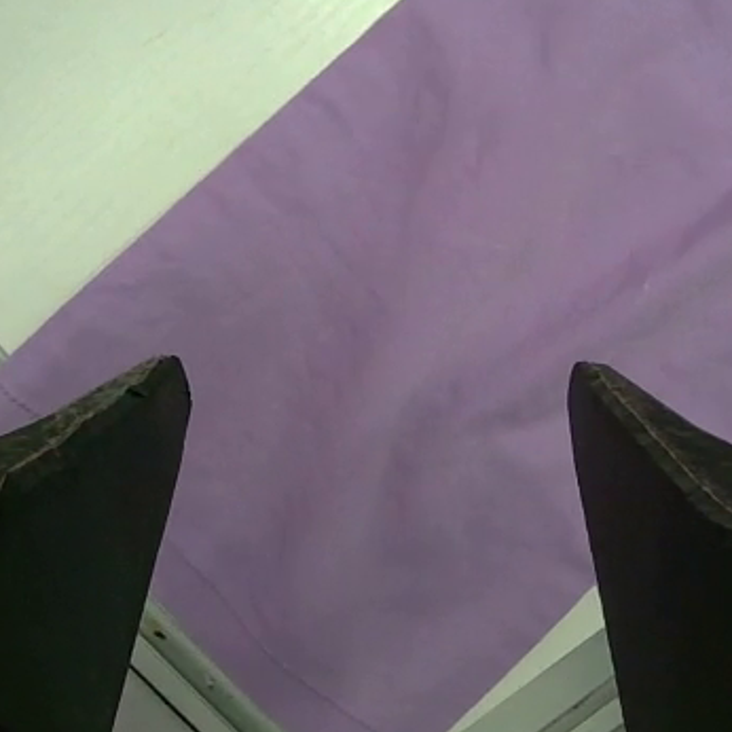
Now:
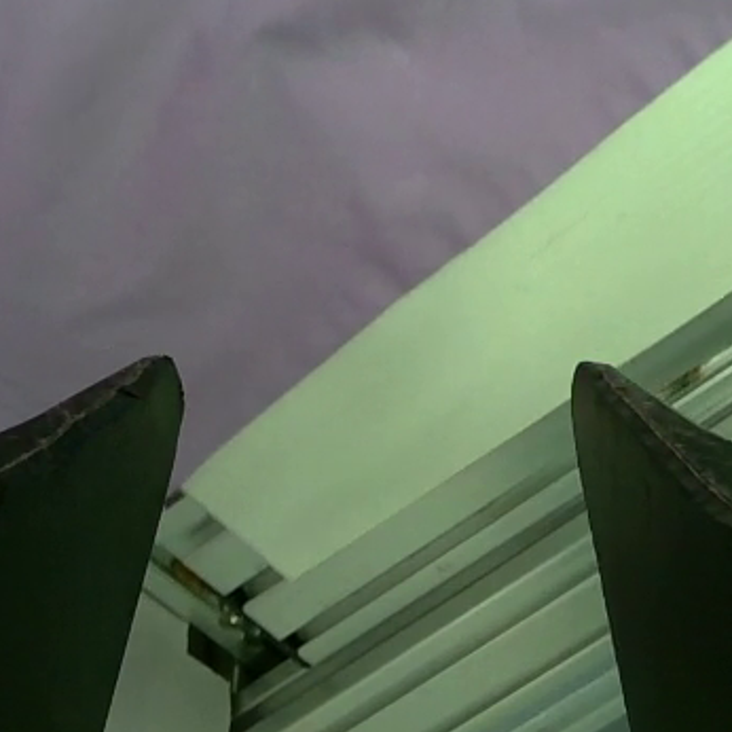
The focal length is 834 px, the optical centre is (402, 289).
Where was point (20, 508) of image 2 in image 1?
on the gripper
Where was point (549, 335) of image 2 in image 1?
hidden
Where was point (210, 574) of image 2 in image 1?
out of view
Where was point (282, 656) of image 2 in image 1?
out of view
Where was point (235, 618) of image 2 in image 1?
out of view
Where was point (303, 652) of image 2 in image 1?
out of view
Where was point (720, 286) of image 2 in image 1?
out of view
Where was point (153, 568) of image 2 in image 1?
out of view
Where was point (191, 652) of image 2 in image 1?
out of view
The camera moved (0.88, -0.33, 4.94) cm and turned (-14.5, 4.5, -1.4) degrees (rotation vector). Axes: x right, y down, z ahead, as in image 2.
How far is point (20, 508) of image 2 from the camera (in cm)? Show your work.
Match in image 1: it moves with the camera, so can't triangulate
Depth ≈ 9.1 cm
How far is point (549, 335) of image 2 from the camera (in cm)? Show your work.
Match in image 1: hidden, so can't triangulate
Depth ≈ 23.6 cm
